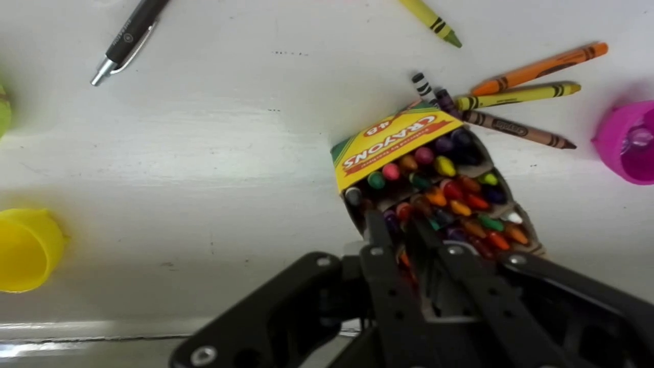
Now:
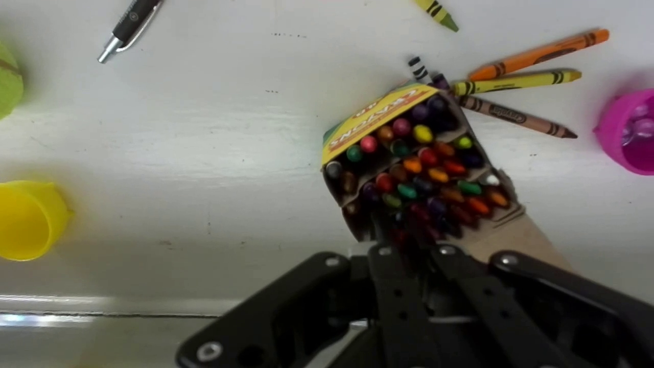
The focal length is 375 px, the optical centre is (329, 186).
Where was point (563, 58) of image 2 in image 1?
[564, 72]
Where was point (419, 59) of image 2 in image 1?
[422, 75]
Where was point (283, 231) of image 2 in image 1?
[288, 247]
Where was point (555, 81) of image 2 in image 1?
[555, 94]
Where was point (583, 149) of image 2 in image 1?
[581, 158]
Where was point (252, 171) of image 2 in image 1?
[255, 190]
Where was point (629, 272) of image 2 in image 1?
[623, 272]
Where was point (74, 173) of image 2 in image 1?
[69, 198]
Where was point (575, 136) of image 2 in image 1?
[574, 146]
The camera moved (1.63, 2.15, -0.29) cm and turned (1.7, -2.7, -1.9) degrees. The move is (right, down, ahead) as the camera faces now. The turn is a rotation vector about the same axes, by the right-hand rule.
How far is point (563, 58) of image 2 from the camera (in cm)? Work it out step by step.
In image 1: (564, 72)
Lens distortion: small
With the camera's turn undone = (564, 72) rotated by (-1.7, 2.7, 1.9) degrees = (591, 89)
Shift in y = 89 - 58 = 31 px
Pixels from centre = 89 - 186 = -97 px
Depth = (focal length * move down - pixels from centre * move ahead) / shift = (375 * 2.15 - (-97) * (-0.29)) / 31 = (806.25 - 28.13) / 31 = 778.12 / 31 = 25.1 cm
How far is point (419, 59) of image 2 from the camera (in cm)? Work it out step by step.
In image 1: (422, 75)
Lens distortion: small
With the camera's turn undone = (422, 75) rotated by (-1.7, 2.7, 1.9) degrees = (444, 89)
Shift in y = 89 - 59 = 30 px
Pixels from centre = 89 - 186 = -97 px
Depth = (focal length * move down - pixels from centre * move ahead) / shift = (375 * 2.15 - (-97) * (-0.29)) / 30 = (806.25 - 28.13) / 30 = 778.12 / 30 = 25.9 cm
